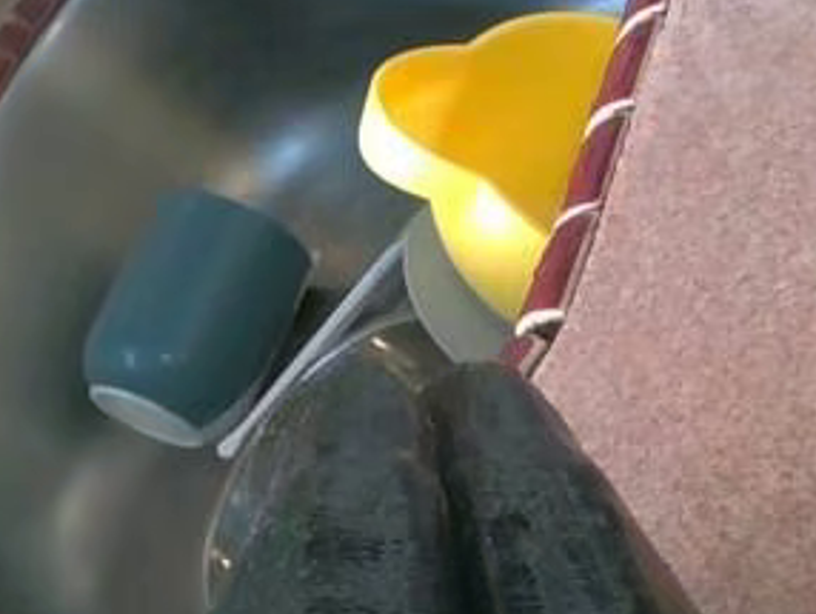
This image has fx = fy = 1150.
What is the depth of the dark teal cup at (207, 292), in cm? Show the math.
Actual span ≈ 10.7 cm
Edge pixels: (139, 430), (250, 208)
Span in the image = √((250 - 139)² + (430 - 208)²) = 248 px
Depth = focal length · actual span / span in the image = 1150 · 10.7 / 248 = 49.6 cm
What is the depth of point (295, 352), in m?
0.498
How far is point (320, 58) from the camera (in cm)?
53.3
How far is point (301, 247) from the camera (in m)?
0.497
